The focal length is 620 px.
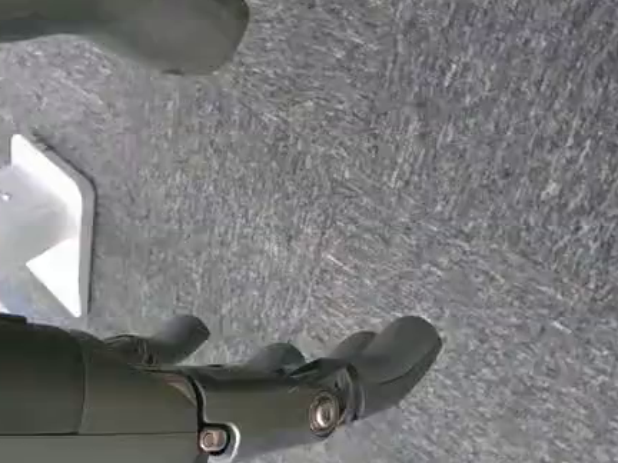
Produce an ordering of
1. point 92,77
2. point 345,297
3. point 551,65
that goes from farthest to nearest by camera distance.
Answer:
point 92,77
point 345,297
point 551,65

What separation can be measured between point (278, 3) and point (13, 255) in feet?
2.123

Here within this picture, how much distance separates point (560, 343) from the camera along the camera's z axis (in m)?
0.608

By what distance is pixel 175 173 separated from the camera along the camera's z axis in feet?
3.023

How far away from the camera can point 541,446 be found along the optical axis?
2.116 feet

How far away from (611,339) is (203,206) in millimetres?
553

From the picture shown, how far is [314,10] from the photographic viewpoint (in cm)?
69.9

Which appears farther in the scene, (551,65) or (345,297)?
(345,297)

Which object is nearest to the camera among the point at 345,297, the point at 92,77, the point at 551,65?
the point at 551,65

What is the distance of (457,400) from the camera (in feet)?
2.295

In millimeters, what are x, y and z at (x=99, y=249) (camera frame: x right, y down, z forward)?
(-388, 33, 1121)

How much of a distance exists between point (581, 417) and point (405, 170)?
11.92 inches

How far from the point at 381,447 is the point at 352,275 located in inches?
9.28

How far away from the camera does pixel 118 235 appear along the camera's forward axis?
41.93 inches

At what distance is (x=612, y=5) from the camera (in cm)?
51.9

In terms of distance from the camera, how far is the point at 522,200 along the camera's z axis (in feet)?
1.967

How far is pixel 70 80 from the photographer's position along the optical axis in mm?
1037

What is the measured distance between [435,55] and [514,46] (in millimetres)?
77

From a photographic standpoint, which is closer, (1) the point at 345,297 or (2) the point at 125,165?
(1) the point at 345,297

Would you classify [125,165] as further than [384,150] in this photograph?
Yes

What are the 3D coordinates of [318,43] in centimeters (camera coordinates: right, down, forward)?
(0.9, -20.8, 70.5)

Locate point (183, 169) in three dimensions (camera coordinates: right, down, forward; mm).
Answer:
(-185, -90, 906)

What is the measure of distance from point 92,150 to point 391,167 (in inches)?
23.40
